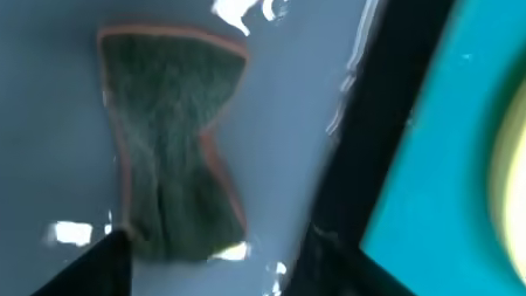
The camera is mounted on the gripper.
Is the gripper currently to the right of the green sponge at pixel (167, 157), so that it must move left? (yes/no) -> Yes
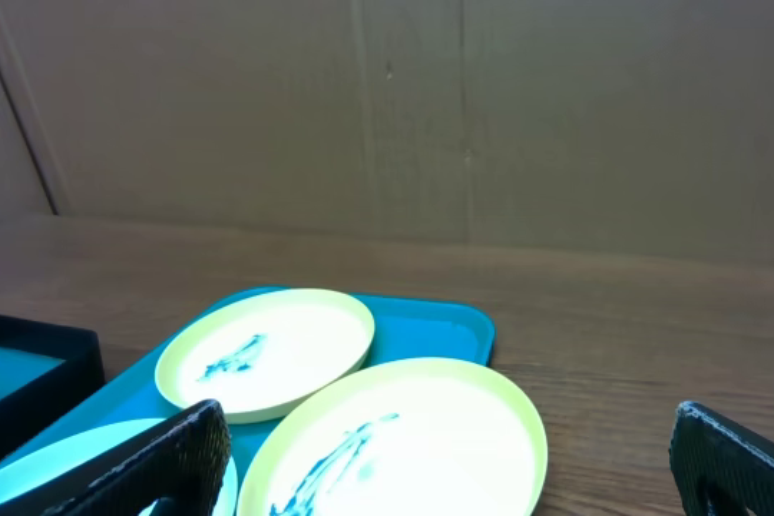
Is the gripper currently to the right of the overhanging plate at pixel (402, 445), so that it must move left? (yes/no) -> Yes
